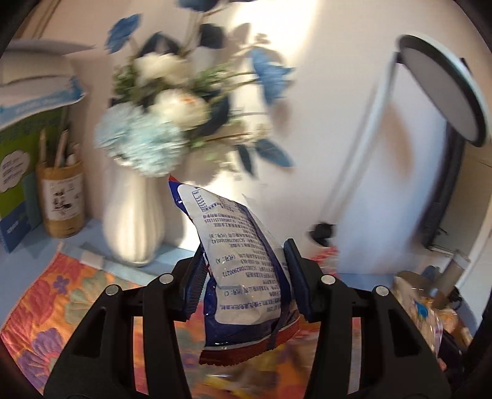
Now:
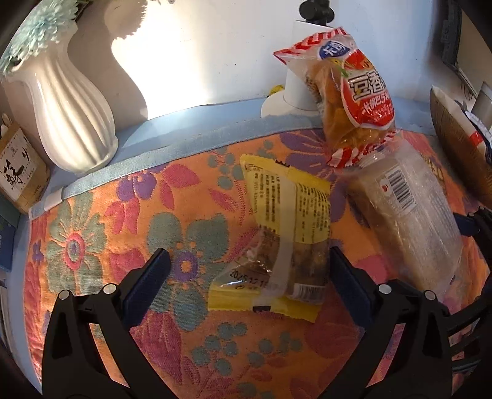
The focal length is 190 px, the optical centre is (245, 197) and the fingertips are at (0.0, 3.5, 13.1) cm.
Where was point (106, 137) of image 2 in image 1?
[152, 249]
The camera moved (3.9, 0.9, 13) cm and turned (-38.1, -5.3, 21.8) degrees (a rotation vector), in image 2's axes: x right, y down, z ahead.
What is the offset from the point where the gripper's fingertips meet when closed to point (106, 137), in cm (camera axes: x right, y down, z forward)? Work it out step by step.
Match in image 1: (152, 249)
Lens distortion: too large to triangulate
Depth by eye: about 15.8 cm
Right of the camera: about -15.2 cm
Down from the camera: about -6.6 cm
From the fingertips = (right, down, depth) - fingertips = (-15.2, -6.6, 15.8) - (0.0, 3.5, 13.1) = (-15.2, -10.1, 2.7) cm
If I closed now, would that point be between the fingertips? no
